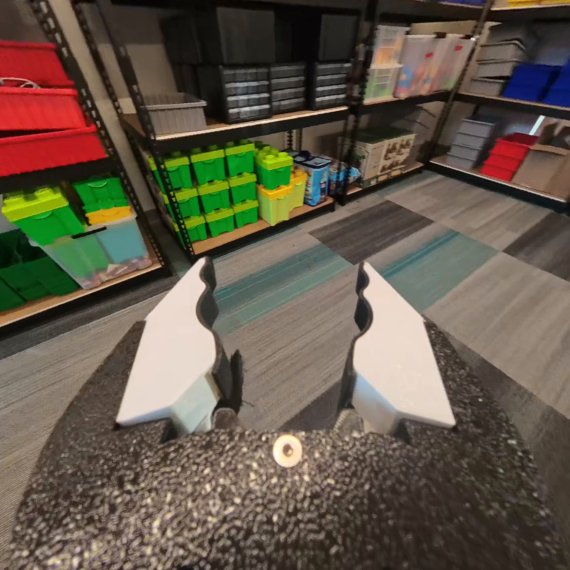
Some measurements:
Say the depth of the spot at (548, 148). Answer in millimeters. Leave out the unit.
1828
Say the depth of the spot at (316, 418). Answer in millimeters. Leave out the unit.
881
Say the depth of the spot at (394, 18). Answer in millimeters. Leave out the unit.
1551
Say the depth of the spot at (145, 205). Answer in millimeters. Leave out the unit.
1753
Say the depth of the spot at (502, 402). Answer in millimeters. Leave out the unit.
920
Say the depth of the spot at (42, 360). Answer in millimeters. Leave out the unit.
1038
